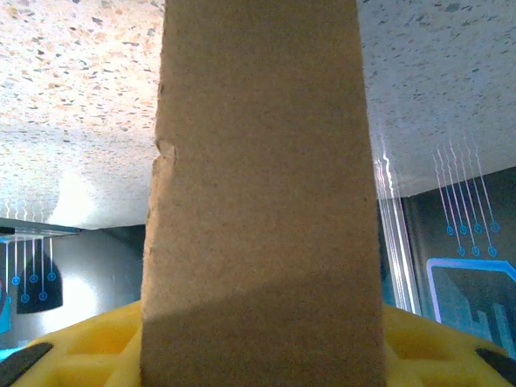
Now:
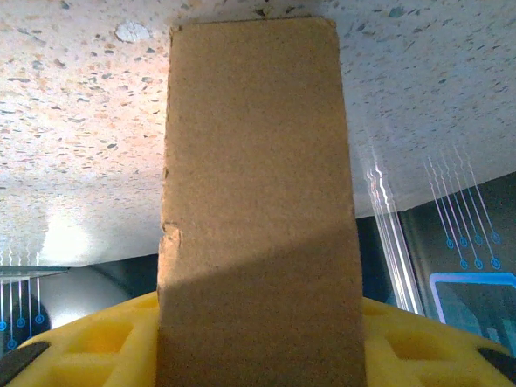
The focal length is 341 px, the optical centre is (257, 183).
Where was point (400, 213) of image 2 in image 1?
[403, 199]
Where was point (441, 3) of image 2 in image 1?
[491, 2]
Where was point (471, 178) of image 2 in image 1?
[477, 168]
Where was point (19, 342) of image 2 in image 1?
[32, 298]
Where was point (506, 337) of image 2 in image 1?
[495, 320]
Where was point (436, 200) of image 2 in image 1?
[441, 188]
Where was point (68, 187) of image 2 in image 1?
[121, 145]
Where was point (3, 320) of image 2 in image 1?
[17, 275]
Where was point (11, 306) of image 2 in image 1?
[25, 262]
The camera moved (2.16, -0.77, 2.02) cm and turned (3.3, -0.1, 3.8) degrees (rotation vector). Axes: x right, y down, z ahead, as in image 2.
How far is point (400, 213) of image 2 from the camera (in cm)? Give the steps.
Match in image 1: (403, 199)
Lens distortion: small
Without the rotation = (403, 199) rotated by (-3.3, 0.1, -3.8) degrees = (406, 209)
Shift in x = 406 - 400 = 6 px, too small to triangulate
Estimated depth: about 78.0 cm
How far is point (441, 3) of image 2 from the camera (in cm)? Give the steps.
Match in image 1: (491, 2)
Lens distortion: small
Without the rotation = (491, 2) rotated by (-3.3, 0.1, -3.8) degrees = (473, 12)
Shift in x = 473 - 441 = 32 px
Pixels from centre = 473 - 257 = 216 px
Depth = (focal length * move right - pixels from centre * move ahead) / shift = (341 * 2.16 - 216 * 2.02) / 32 = (736.56 - 436.32) / 32 = 300.24 / 32 = 9.4 cm
